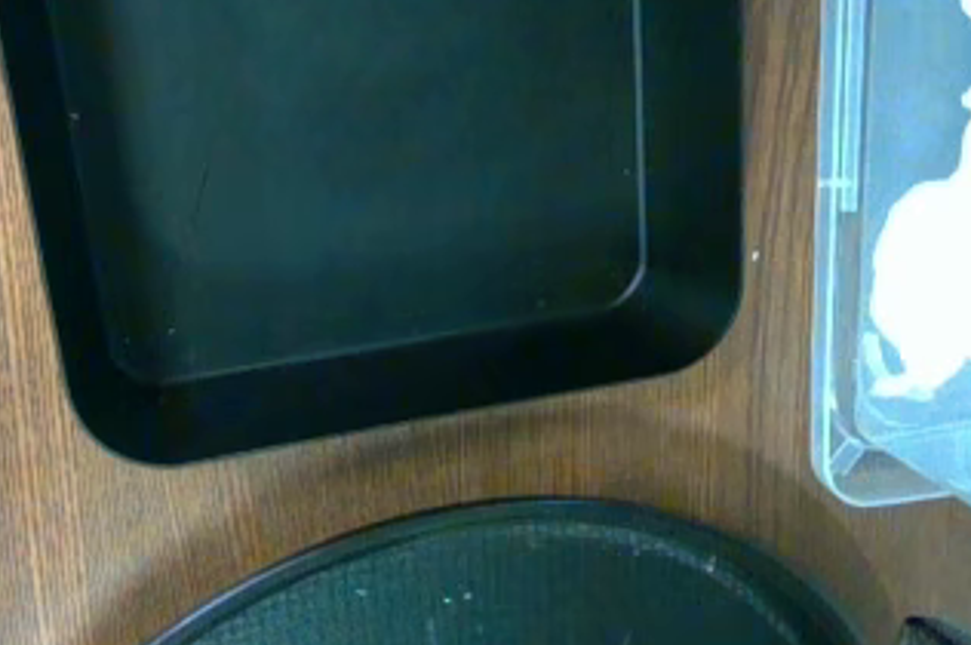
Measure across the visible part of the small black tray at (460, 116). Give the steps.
Real span: about 20.1 cm
Opposite edges: (16, 116), (739, 116)
Span in pixels = 739 - 16 = 723 px
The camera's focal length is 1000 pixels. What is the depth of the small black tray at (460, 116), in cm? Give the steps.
Depth = focal length * real span / span in pixels = 1000 * 20.1 / 723 = 27.8 cm
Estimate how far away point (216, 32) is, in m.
0.272
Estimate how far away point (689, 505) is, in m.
0.354
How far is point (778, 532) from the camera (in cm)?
36.8
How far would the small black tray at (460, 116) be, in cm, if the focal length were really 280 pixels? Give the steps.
Depth = focal length * real span / span in pixels = 280 * 20.1 / 723 = 7.8 cm
